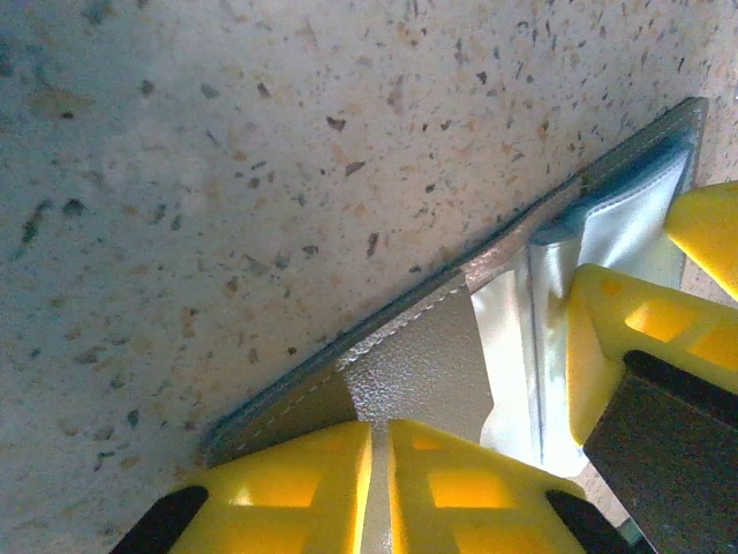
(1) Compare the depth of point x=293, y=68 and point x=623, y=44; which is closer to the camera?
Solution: point x=293, y=68
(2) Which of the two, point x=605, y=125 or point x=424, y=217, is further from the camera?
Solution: point x=605, y=125
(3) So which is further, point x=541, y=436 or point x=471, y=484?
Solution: point x=541, y=436
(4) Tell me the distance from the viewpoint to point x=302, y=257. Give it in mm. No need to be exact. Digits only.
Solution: 72
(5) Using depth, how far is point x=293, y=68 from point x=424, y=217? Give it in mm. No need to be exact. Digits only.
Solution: 36
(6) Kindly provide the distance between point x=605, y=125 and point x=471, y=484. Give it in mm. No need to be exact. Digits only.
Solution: 90
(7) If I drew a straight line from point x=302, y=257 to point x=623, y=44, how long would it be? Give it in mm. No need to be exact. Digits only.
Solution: 89
